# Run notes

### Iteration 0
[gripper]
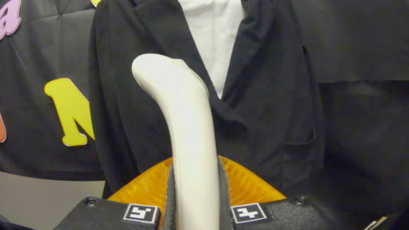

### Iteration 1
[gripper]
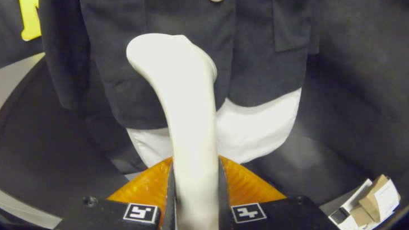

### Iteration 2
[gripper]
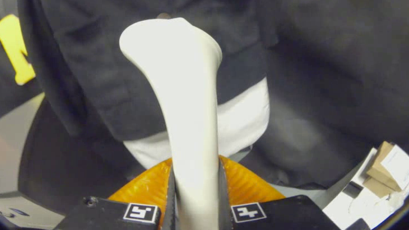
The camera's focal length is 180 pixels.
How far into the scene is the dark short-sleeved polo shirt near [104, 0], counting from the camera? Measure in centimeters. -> 16.5 cm
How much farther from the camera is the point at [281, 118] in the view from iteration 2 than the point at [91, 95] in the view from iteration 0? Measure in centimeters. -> 50.3 cm
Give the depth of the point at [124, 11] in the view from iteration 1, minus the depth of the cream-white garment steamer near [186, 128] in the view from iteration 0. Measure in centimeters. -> 2.3 cm
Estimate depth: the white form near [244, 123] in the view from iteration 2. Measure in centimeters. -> 36.5 cm
